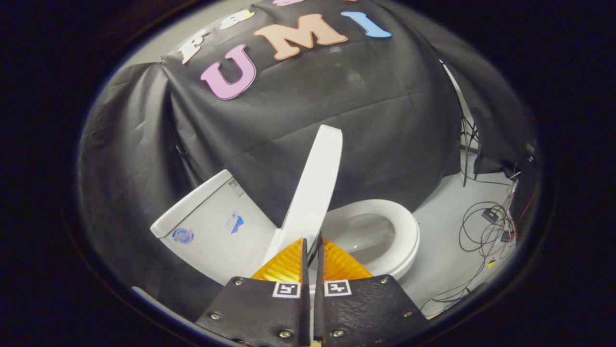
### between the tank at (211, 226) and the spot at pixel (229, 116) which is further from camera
the spot at pixel (229, 116)

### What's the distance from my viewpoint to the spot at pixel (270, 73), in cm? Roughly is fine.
54 cm

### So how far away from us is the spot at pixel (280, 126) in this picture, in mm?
652 mm

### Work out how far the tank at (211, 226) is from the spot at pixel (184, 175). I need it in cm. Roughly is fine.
46 cm

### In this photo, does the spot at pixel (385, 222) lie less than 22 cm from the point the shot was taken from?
no

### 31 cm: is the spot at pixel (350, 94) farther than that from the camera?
yes

